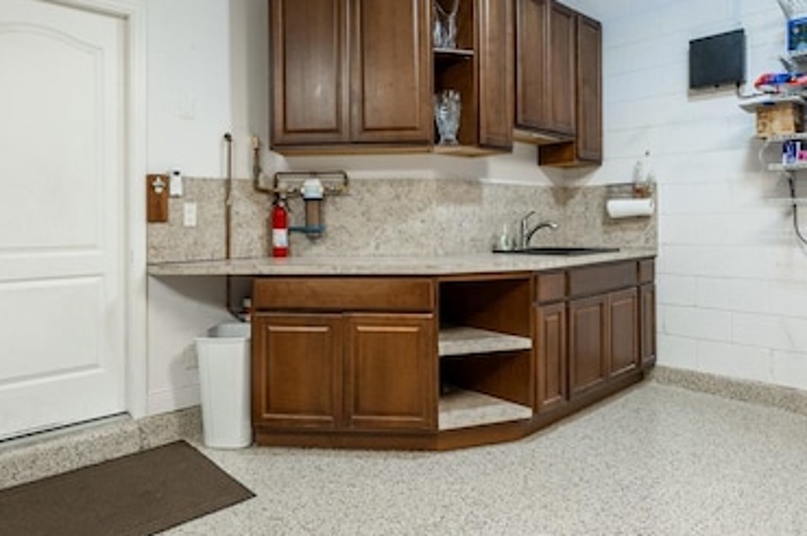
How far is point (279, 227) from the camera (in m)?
3.291
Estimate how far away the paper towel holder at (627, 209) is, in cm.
393.9
